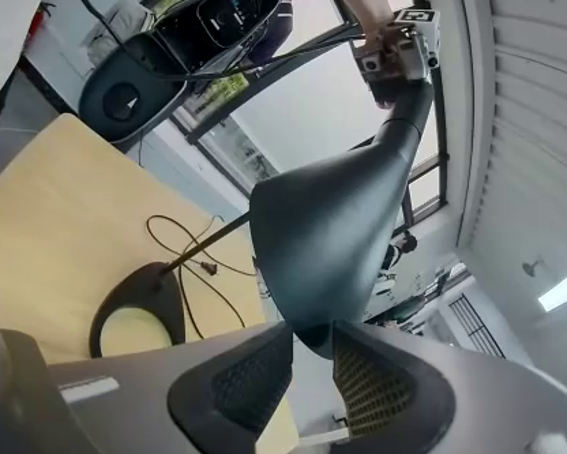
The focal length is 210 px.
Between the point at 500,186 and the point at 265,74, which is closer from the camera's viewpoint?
the point at 265,74

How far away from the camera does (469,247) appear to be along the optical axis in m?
2.921

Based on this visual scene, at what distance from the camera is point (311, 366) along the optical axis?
1911 millimetres

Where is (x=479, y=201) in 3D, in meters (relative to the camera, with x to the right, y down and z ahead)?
(2.670, -0.355, 2.087)

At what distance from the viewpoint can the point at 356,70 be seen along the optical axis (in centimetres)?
132.4

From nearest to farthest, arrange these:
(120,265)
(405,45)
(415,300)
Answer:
(405,45) → (120,265) → (415,300)

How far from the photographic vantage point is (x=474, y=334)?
4.808m

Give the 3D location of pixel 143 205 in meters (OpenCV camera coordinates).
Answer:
(-0.293, -0.044, 0.396)

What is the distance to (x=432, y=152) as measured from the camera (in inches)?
78.43

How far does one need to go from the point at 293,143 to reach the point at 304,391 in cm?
220.8

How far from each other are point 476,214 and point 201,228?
11.761 feet

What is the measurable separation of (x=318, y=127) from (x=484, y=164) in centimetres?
197.5

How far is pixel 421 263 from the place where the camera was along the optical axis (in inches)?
91.46

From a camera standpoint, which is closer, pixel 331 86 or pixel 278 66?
pixel 278 66

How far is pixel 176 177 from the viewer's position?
4.554 feet

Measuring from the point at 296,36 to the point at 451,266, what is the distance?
4939mm

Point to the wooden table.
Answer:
(23,218)

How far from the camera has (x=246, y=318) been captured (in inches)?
18.91
